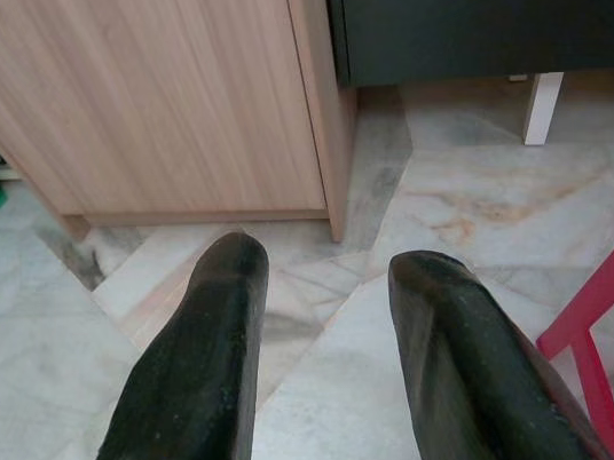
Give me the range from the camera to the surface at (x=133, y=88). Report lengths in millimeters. 664 millimeters.
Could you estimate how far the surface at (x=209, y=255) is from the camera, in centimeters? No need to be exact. 9 centimeters.
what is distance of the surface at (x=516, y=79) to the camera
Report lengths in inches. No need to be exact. 44 inches.
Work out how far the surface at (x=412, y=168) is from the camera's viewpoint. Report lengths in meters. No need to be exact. 0.96 meters.
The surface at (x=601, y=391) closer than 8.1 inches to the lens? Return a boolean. False
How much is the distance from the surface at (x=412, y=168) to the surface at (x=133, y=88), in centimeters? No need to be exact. 55 centimeters.
